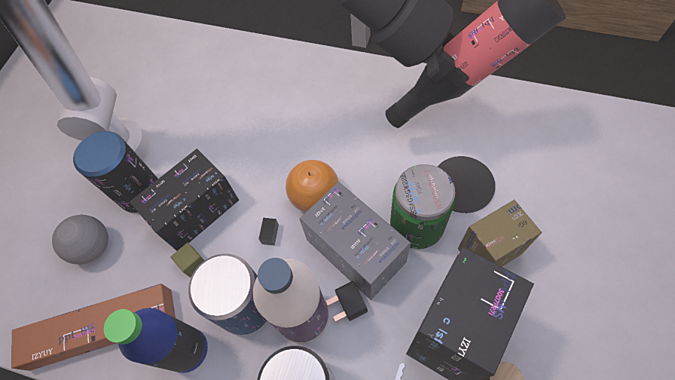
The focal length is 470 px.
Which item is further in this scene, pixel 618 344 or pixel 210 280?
pixel 618 344

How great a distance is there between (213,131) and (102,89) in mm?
168

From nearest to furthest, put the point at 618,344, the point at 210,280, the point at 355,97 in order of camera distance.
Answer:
the point at 210,280
the point at 618,344
the point at 355,97

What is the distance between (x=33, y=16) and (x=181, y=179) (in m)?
0.237

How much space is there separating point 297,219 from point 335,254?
4.63 inches

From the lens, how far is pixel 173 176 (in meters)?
0.616

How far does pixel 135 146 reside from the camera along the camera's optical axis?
0.692 metres

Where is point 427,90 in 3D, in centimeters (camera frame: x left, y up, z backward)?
(-11.0, 12.1, -57.1)

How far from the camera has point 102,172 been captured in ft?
1.885

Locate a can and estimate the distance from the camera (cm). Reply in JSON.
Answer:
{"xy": [226, 294], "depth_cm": 50.9}

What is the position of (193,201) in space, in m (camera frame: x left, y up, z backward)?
(0.184, -0.015, -0.598)

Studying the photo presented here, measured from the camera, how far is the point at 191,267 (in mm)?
618

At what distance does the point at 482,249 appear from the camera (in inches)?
21.74

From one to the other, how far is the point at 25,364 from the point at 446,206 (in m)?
0.536

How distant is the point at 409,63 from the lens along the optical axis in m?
0.525

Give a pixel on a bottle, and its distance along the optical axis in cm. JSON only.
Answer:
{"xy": [291, 299], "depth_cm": 44.2}

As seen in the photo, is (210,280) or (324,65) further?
(324,65)

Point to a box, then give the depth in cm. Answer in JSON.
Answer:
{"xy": [502, 234], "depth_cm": 54.6}

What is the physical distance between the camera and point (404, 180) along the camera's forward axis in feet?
1.811

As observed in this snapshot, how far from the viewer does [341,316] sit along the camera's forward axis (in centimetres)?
58.5
